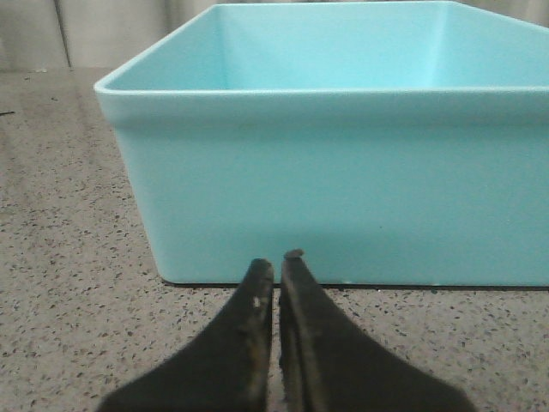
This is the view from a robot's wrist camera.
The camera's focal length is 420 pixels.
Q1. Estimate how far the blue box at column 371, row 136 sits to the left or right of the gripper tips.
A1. Right: 3.8 cm.

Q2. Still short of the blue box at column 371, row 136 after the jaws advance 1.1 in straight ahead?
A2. Yep.

